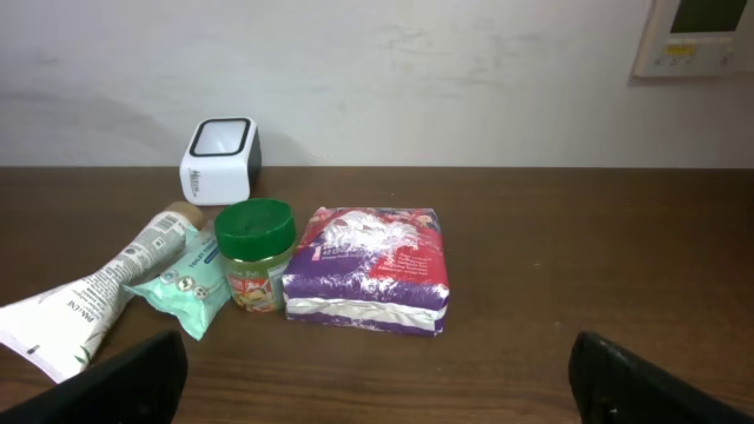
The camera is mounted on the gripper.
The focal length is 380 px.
(1) need width of the green lid
Use cm. Roughly is fine. Spell it out.
Solution: six centimetres
